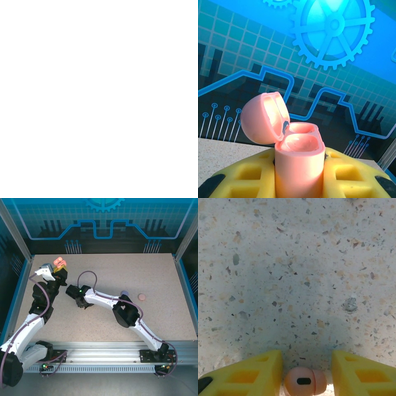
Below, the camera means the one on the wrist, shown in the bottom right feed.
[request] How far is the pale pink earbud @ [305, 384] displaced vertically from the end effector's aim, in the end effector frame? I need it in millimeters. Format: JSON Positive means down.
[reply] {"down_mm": 7}
